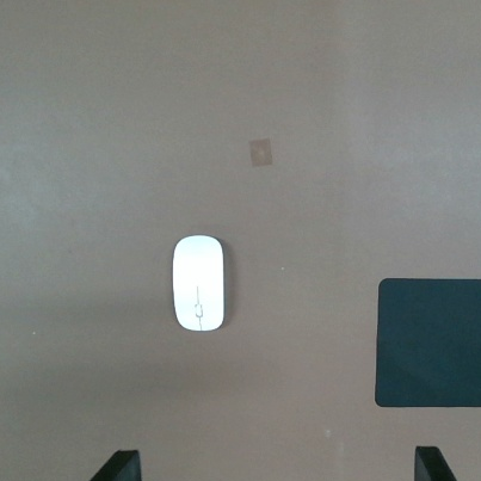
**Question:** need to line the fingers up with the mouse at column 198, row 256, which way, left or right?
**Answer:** Left

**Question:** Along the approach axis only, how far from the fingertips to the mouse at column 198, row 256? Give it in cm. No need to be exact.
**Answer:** 38 centimeters

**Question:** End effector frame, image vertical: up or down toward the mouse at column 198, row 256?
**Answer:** Up

